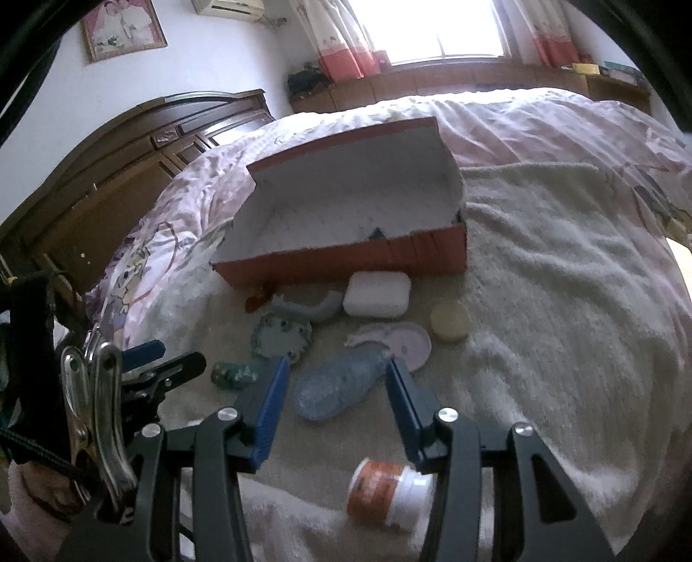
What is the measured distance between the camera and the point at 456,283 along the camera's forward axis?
0.694 ft

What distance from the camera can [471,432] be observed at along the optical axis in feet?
0.212

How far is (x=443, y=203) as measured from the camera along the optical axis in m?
0.275

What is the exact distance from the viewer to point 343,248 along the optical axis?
0.219 meters

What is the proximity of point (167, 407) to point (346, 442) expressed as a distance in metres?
0.219

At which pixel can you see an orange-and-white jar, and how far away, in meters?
(387, 491), 0.111 meters

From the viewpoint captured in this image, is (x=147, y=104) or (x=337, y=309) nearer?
(x=337, y=309)

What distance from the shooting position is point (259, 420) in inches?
2.94

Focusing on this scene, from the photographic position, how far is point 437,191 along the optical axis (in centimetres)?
29.2

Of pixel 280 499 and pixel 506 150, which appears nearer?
pixel 280 499

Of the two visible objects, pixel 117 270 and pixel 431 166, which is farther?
pixel 117 270

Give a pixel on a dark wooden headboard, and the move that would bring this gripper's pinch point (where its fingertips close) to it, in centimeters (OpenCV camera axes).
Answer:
(130,164), offset (-92.3, -62.5, 68.4)

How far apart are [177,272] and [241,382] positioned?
0.313 m

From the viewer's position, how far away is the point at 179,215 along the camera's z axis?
579 millimetres

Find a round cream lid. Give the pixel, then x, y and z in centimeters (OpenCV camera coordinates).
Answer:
(450, 321), at (8.5, 1.9, 18.3)

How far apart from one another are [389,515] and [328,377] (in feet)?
0.362

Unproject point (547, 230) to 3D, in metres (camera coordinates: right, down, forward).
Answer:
(0.217, -0.067, 0.201)

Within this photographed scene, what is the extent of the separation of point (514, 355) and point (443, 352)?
0.056 m

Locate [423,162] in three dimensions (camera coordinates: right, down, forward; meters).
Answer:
(0.110, -0.166, 0.288)

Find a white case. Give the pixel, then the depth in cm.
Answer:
(376,294), 21.4 cm

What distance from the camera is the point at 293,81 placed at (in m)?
1.906
